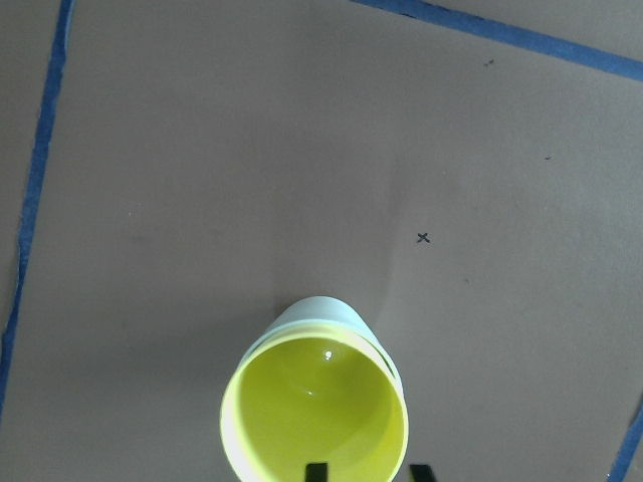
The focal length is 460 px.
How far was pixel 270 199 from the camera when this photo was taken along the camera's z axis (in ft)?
0.910

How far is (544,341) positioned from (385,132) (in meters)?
0.161

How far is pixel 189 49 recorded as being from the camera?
0.267m

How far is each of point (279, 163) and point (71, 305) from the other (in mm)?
159

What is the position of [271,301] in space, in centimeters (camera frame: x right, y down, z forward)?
(-3.1, 3.8, 28.7)

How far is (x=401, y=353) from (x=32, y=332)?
23.3cm

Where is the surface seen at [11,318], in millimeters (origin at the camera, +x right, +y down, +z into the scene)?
(-197, 50, 294)

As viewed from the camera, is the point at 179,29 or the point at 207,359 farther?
the point at 207,359

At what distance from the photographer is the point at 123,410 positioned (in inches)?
11.81

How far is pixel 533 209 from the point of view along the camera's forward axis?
0.898 ft

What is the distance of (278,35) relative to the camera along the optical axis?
26.4 cm

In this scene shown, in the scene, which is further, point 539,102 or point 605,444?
point 605,444

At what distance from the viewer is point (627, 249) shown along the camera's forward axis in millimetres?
275

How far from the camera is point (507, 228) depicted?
27.6cm

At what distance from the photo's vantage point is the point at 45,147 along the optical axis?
0.910 ft

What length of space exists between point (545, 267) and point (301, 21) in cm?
20.2

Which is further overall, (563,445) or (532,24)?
(563,445)

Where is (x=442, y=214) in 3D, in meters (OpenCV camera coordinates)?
(0.071, -0.015, 0.276)

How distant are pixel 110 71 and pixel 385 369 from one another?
8.90 inches

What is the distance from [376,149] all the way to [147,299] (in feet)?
0.551

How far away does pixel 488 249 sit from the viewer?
278 mm
